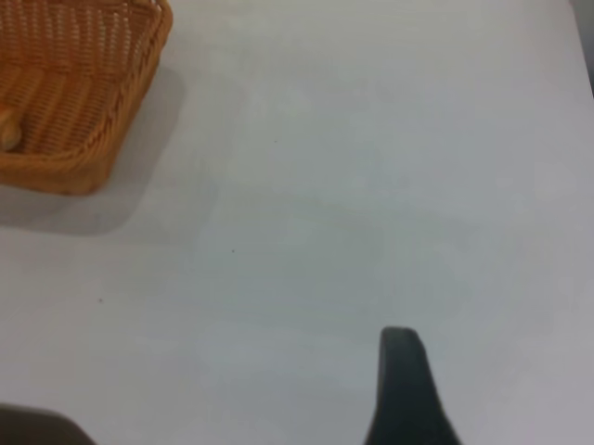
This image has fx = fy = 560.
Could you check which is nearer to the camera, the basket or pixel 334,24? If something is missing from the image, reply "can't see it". The basket, I think.
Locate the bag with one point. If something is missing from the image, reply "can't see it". can't see it
